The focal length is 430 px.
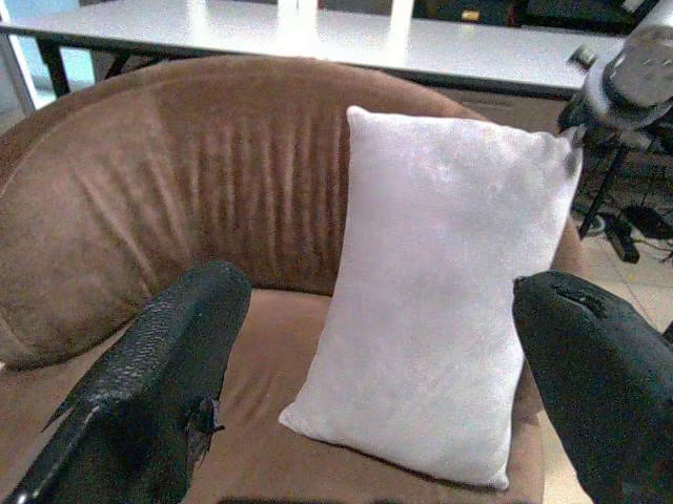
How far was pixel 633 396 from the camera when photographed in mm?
66

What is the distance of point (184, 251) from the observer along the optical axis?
0.73 metres

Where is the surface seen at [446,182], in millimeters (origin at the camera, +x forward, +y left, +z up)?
(478, -119, 78)

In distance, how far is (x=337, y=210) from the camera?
71.6 centimetres

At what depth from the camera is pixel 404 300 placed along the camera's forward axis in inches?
19.36

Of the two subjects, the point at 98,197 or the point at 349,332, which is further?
the point at 98,197

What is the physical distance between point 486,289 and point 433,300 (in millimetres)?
60

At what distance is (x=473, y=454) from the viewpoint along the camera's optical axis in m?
0.51

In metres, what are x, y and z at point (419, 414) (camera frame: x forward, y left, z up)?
(0.498, -0.092, -0.190)

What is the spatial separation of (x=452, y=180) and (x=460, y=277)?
109 mm

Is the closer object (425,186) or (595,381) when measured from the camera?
(595,381)

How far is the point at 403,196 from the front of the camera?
488 mm

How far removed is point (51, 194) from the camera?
0.58 meters

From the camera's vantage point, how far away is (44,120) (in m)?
0.61

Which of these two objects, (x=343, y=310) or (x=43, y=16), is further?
(x=43, y=16)

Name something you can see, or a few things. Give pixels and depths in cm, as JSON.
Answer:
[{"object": "pillow", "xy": [442, 295], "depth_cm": 48.2}]

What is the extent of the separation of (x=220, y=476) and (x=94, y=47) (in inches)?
32.45

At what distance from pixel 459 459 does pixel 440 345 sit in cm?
14.5
